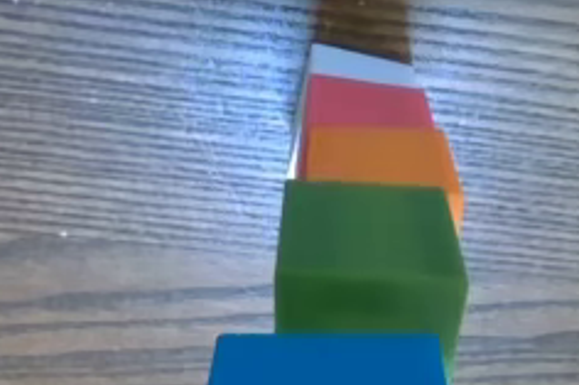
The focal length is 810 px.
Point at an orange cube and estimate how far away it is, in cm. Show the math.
Position in the image: (354, 153)
Edges: (307, 133), (460, 184)
Size in pixels = √((460 − 307)² + (184 − 133)²) = 161 px
Physical size ≈ 3.0 cm
Depth = focal length × physical size / size in pixels = 810 × 3.0 / 161 = 15.1 cm
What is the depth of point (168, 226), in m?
0.221
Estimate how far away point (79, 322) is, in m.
0.236
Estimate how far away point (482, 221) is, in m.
0.222
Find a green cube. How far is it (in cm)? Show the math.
Position in the image: (371, 270)
Edges: (279, 263), (467, 284)
Size in pixels = √((467 − 279)² + (284 − 263)²) = 189 px
Physical size ≈ 2.5 cm
Depth = focal length × physical size / size in pixels = 810 × 2.5 / 189 = 10.7 cm
